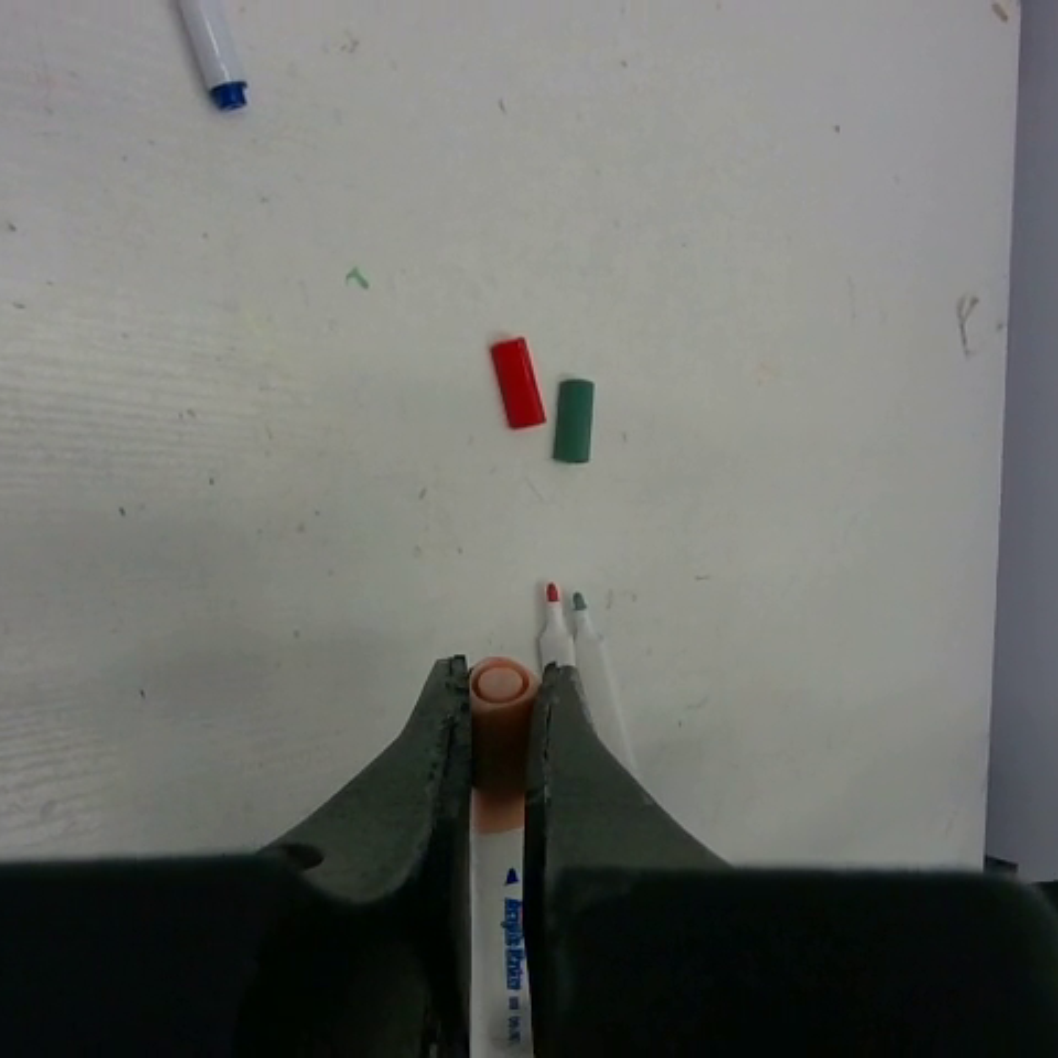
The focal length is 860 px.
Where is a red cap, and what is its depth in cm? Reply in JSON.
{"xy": [508, 353], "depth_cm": 29.7}
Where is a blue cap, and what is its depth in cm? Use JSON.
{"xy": [230, 98], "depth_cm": 22.3}
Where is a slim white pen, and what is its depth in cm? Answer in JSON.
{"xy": [591, 655], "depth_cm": 33.7}
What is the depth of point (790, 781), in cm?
45.9
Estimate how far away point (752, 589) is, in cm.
42.3
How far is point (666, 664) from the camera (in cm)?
37.7
